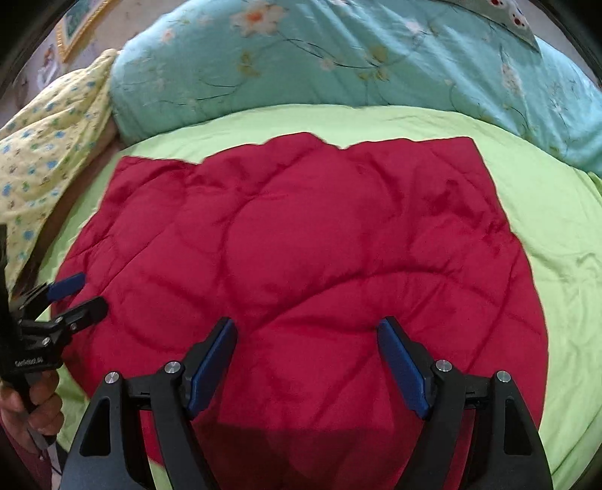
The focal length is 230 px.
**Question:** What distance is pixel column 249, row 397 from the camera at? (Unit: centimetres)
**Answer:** 9.3 centimetres

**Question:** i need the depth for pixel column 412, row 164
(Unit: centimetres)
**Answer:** 14.7 centimetres

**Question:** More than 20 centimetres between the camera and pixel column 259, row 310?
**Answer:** no

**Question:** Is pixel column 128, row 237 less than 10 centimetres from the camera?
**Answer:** no

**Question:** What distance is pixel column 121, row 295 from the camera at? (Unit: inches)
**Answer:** 5.2 inches

